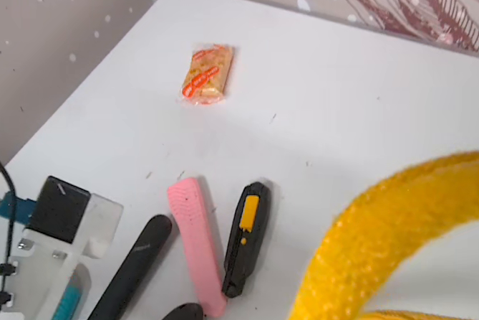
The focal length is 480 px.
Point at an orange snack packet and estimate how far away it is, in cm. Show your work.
Location: (202, 90)
Edges: (200, 103), (213, 44)
Size in pixels = sqrt((213 - 200)^2 + (103 - 44)^2) = 60 px
Physical size ≈ 7.5 cm
Distance from the camera = focal length * physical size / size in pixels = 480 * 7.5 / 60 = 60.0 cm
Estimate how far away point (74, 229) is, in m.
0.264
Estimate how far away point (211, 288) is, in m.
0.440
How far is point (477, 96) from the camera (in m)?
0.477
